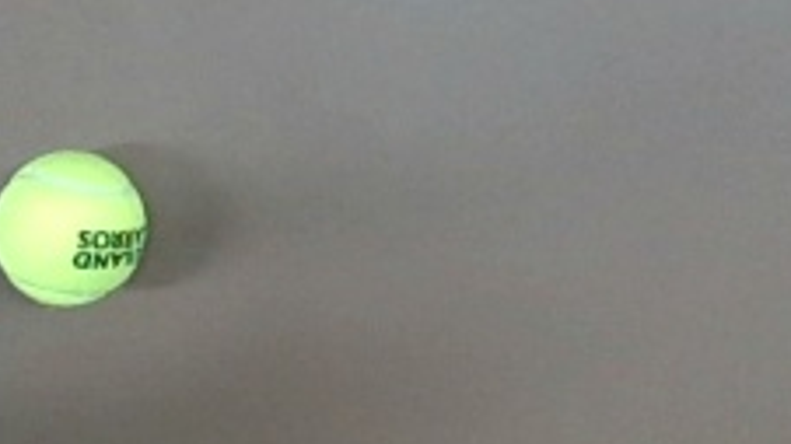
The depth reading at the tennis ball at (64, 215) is 23in.
